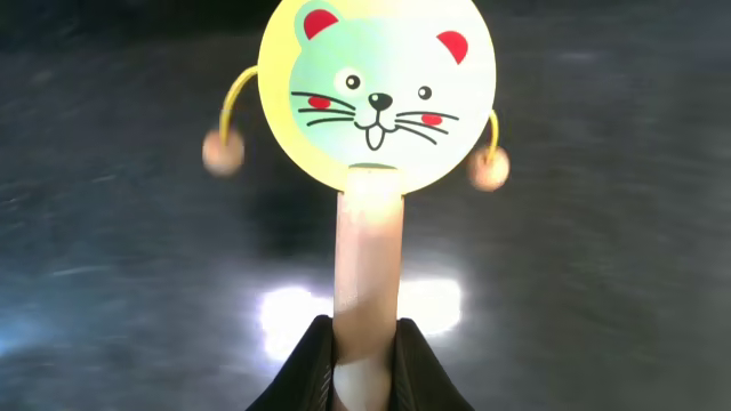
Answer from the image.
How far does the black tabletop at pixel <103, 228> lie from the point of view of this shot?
The black tabletop at pixel <103, 228> sits about 0.172 meters away.
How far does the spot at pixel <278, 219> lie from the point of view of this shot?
The spot at pixel <278, 219> sits about 0.180 meters away.
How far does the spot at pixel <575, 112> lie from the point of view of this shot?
The spot at pixel <575, 112> sits about 0.195 meters away.
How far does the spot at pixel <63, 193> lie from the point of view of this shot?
The spot at pixel <63, 193> sits about 0.169 meters away.
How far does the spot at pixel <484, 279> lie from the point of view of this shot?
The spot at pixel <484, 279> sits about 0.193 meters away.
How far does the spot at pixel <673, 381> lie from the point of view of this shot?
The spot at pixel <673, 381> sits about 0.209 meters away.
